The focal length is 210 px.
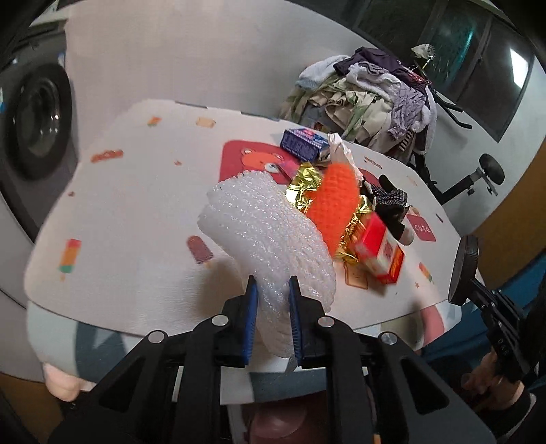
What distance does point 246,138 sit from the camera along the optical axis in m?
0.401

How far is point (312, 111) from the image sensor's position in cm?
92.5

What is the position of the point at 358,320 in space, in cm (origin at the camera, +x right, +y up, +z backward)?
(10.5, -11.3, -22.3)

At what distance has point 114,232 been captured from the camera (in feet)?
0.635

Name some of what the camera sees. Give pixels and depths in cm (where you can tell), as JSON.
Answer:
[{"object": "white foam net", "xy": [270, 232]}, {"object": "table", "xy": [137, 205], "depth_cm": 22.6}]

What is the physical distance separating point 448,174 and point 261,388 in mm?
1638

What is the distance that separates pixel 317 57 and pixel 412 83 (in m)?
0.547

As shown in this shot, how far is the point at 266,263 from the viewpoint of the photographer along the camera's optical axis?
0.117m

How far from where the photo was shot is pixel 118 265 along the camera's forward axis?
175 mm

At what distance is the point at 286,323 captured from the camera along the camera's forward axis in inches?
4.38

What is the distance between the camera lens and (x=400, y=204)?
0.898ft

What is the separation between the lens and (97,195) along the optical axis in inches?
8.31

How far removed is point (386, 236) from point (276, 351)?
20.7 centimetres

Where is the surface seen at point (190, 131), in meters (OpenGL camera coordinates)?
(-0.161, 0.188, -0.362)

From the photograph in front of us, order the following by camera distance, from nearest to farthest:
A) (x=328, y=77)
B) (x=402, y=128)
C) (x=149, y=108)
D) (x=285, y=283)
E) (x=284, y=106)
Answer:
(x=285, y=283) → (x=149, y=108) → (x=402, y=128) → (x=328, y=77) → (x=284, y=106)

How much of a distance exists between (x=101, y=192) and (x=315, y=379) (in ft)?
1.143

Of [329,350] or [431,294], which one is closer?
[329,350]

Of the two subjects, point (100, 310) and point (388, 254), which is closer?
point (100, 310)
